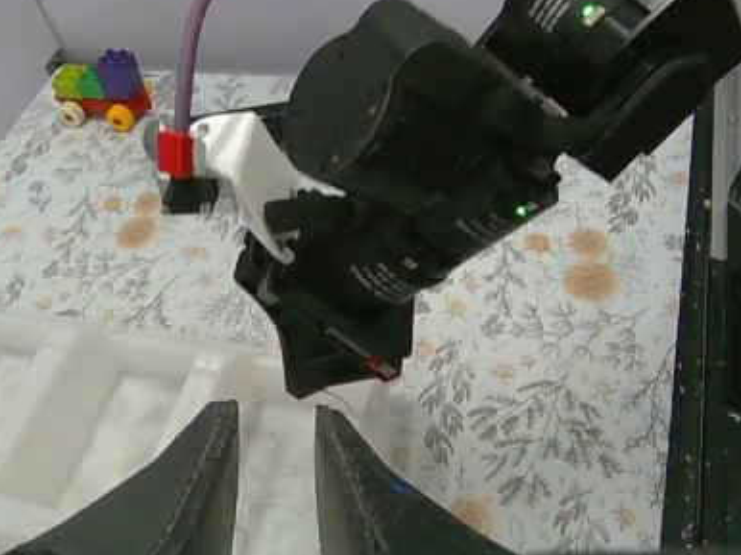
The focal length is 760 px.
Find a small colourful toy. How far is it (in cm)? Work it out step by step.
Location: (108, 89)
Opposite edges: (92, 65), (113, 127)
Apparent span = sqrt((113 - 92)^2 + (127 - 65)^2) = 65 px
Real span ≈ 6.7 cm
Distance = focal length * real span / apparent span = 760 * 6.7 / 65 = 78.3 cm
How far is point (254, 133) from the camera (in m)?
0.348
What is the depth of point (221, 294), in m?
0.649
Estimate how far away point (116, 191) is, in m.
0.759
